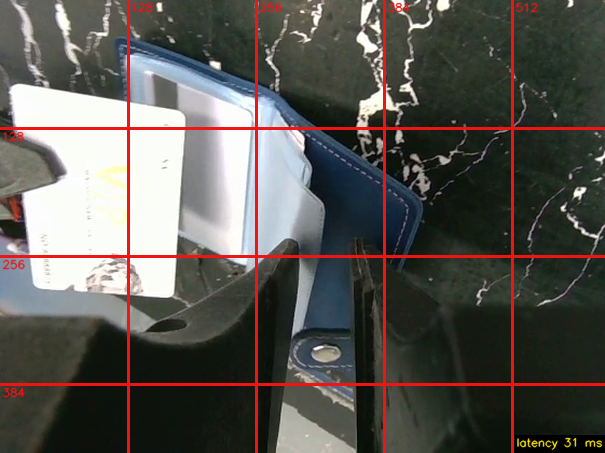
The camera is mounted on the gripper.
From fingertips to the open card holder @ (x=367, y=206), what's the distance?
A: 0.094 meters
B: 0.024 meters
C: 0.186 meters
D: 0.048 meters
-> B
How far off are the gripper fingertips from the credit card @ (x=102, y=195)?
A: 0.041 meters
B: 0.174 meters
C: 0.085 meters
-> C
